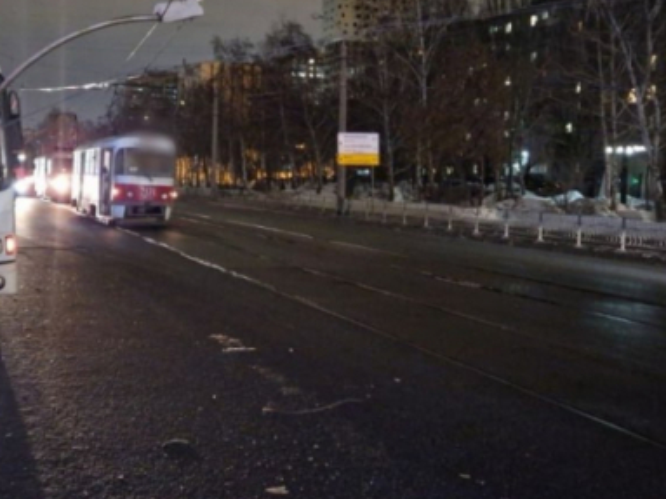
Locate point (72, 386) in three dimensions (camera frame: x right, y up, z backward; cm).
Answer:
(-204, -106, -763)

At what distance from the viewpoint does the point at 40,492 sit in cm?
510

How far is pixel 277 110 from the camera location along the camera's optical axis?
222 feet

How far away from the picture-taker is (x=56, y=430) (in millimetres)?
6343

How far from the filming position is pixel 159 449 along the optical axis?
5.92 m

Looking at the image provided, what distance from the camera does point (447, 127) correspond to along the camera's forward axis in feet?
141

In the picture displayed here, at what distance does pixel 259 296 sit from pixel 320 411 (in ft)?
21.6

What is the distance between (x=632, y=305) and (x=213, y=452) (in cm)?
955

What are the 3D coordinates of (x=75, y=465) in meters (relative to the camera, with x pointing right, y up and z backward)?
(-1.46, -1.21, -5.58)

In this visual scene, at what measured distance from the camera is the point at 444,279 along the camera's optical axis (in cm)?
1680

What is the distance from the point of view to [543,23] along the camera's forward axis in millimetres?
51411

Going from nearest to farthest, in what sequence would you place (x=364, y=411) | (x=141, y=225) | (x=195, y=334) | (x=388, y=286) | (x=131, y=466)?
1. (x=131, y=466)
2. (x=364, y=411)
3. (x=195, y=334)
4. (x=388, y=286)
5. (x=141, y=225)

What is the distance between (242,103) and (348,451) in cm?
6762

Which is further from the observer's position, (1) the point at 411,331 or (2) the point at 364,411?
(1) the point at 411,331

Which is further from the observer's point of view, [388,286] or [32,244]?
[32,244]

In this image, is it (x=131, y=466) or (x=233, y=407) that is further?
(x=233, y=407)

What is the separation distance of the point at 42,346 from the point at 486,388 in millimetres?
4330

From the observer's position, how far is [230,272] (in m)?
16.7

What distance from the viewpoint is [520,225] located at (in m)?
32.5

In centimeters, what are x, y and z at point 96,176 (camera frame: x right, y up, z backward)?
(-841, 261, -3400)

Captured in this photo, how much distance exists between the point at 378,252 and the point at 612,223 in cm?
925

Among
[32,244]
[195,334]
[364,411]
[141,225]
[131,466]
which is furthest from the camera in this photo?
[141,225]

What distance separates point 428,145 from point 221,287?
99.5 ft
